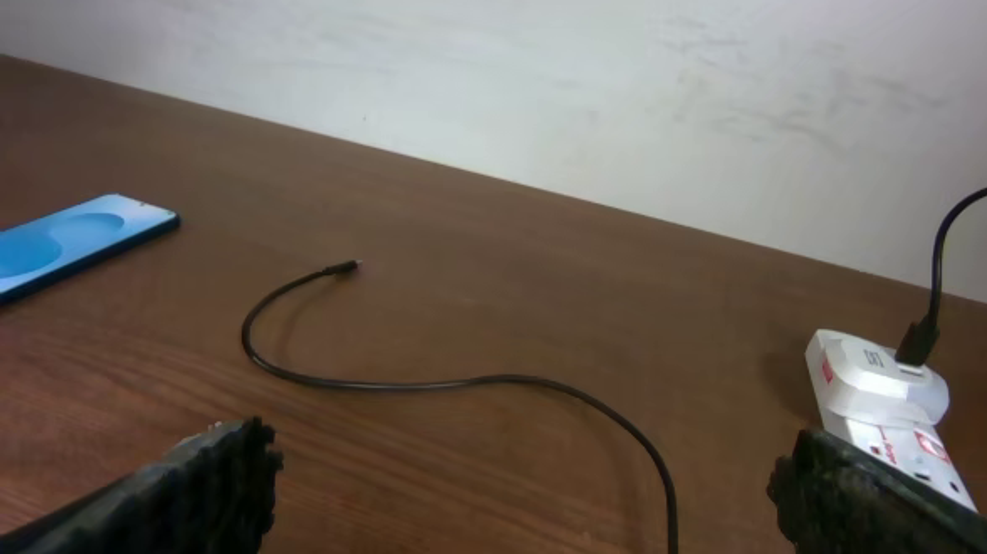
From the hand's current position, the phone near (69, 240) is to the left.
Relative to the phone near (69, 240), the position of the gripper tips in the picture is lower.
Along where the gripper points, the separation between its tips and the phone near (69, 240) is 28.3 cm.
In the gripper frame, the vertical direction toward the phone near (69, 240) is down.
